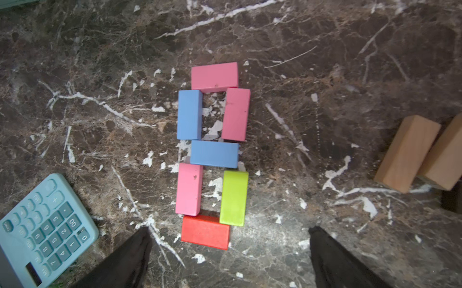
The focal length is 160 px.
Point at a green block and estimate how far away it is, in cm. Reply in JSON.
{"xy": [233, 196], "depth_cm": 19.6}
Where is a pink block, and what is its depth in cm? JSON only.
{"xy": [212, 78], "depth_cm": 20.6}
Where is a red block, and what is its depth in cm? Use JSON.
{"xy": [202, 230], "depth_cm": 20.3}
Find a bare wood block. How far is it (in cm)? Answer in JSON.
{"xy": [417, 131], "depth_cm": 16.7}
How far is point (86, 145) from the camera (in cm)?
25.1
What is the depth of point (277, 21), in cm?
21.0
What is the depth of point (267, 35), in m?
0.211
